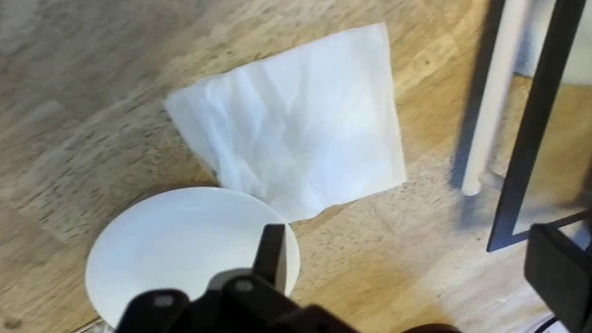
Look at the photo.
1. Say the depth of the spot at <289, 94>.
330 millimeters.
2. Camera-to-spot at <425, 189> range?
415 millimeters.
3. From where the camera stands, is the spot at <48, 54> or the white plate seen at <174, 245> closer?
The spot at <48, 54>.
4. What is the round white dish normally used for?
It is normally used for holding or serving food.
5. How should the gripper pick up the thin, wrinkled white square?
Pinch it gently at a corner or raised fold and lift slowly so it doesn't tear.
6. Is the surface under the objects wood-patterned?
Yes, it has a wood grain.
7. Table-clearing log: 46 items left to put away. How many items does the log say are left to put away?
46 items
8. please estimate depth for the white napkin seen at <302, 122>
342 millimeters.
